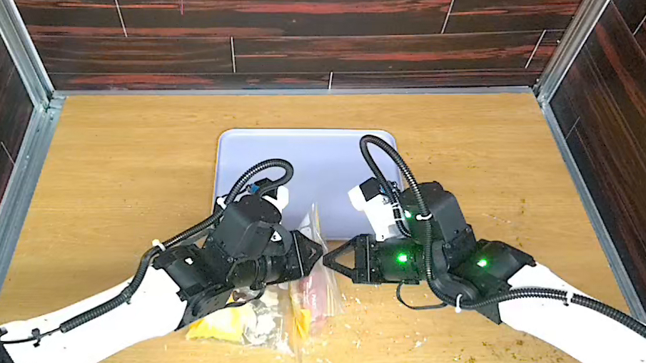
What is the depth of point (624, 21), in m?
0.981
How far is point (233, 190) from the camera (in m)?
0.616
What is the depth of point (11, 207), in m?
1.077
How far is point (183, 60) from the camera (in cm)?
117.2
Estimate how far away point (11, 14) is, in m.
1.056
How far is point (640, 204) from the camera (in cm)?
94.3
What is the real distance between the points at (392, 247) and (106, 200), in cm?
59.8
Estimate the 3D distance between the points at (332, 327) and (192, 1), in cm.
67.0
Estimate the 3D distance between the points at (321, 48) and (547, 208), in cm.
56.4
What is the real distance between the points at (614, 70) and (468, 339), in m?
0.592
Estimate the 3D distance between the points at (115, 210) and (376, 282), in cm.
56.1
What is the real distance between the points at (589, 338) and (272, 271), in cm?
35.8
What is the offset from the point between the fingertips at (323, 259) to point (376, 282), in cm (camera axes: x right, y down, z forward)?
6.0, 0.8, -10.0
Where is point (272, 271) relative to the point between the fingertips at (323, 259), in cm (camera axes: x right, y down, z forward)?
-7.7, -0.6, -10.1
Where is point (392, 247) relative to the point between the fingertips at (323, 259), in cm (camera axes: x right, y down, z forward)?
8.3, -3.7, -9.2
